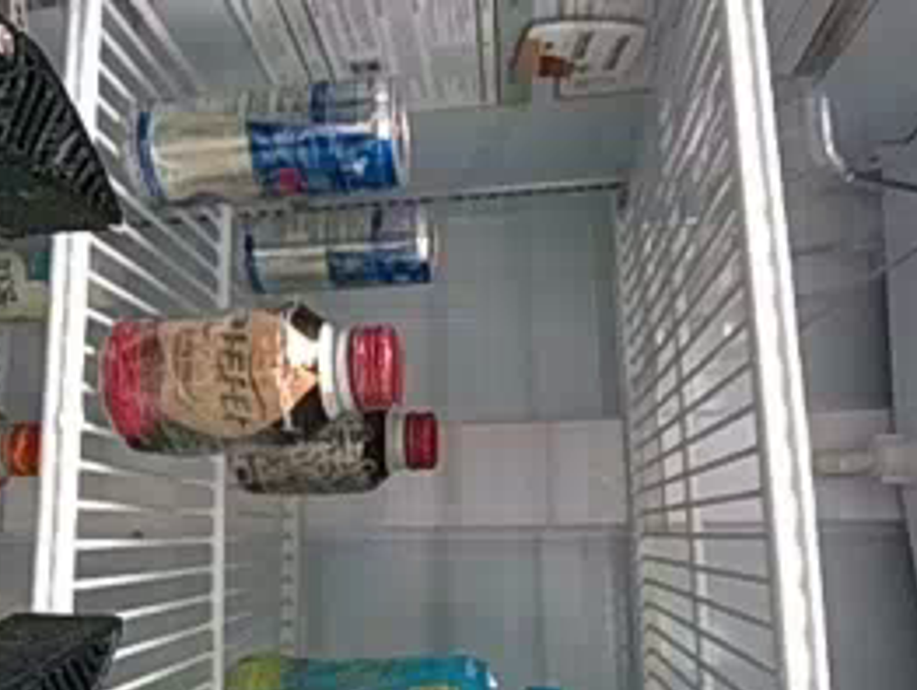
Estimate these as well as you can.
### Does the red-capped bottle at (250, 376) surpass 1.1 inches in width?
yes

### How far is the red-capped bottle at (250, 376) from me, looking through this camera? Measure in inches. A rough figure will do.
12 inches

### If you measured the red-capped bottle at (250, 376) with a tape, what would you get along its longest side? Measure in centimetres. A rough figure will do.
13 centimetres

